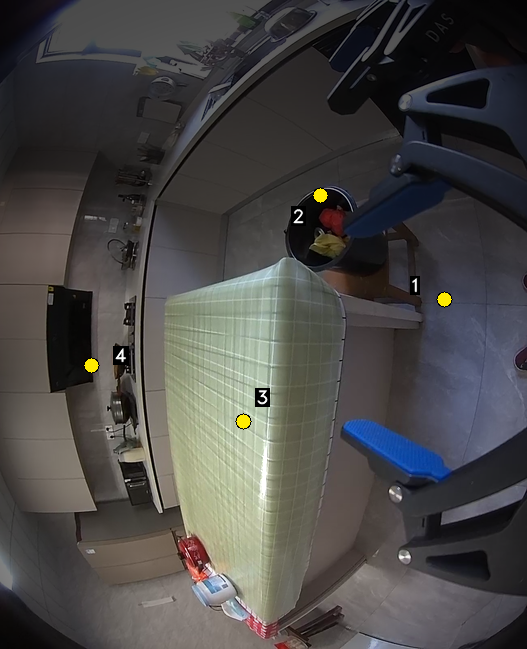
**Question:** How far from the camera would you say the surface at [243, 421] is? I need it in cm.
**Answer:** 48.5

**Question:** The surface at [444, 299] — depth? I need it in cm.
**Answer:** 89.0

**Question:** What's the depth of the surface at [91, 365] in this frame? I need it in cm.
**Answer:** 190.3

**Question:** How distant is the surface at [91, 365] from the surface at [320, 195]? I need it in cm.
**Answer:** 241.6

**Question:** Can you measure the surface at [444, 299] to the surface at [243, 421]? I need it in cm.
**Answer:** 95.8

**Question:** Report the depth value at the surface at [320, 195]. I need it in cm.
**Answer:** 60.5

